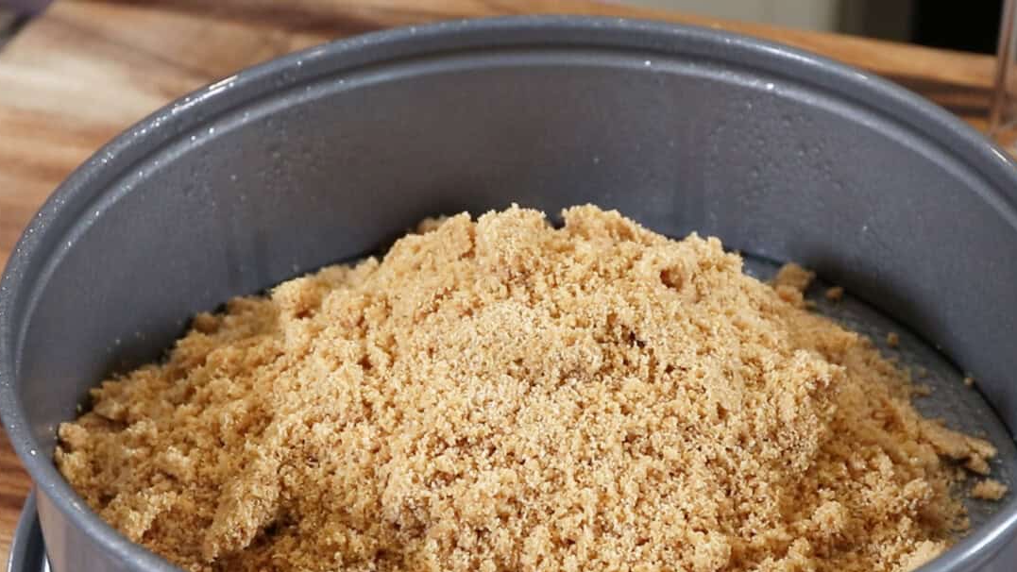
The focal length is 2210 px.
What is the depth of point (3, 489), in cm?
52.9
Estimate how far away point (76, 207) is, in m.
0.504
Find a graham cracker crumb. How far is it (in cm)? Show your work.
Position in the image: (524, 444)
Edges: (62, 437), (987, 450)
Span in the image = √((987 - 62)² + (450 - 437)²) = 925 px
True span ≈ 20.0 cm
Distance = focal length · true span / span in the image = 2210 · 20.0 / 925 = 47.8 cm
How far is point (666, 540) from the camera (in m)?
0.454
